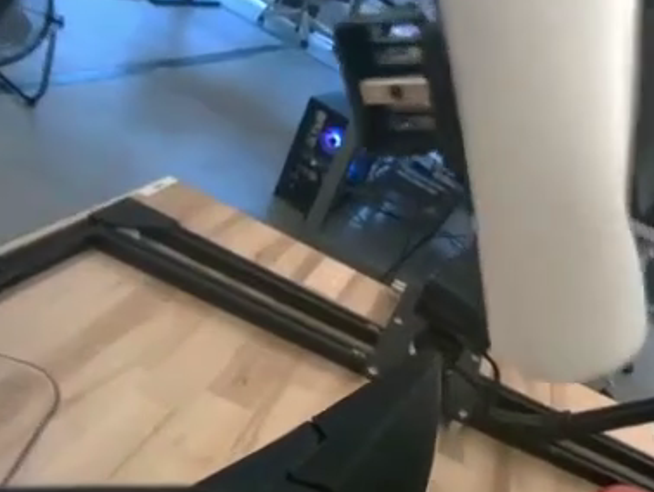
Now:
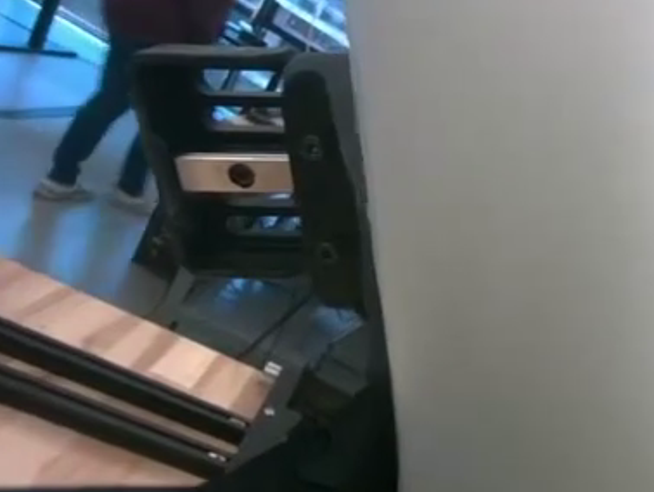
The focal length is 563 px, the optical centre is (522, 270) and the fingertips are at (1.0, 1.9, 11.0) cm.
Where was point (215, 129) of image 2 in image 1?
[381, 63]
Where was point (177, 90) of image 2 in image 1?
[358, 40]
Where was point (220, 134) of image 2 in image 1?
[384, 66]
